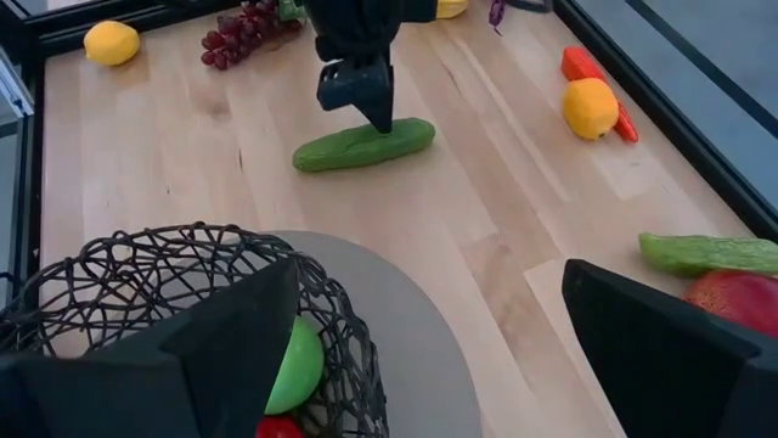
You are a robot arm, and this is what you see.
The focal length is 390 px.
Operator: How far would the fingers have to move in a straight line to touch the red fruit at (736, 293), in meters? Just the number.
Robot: 0.342
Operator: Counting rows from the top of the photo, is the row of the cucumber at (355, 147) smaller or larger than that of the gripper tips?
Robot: smaller
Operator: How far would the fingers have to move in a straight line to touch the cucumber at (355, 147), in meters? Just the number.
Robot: 0.343
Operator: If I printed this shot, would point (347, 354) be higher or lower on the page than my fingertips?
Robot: lower
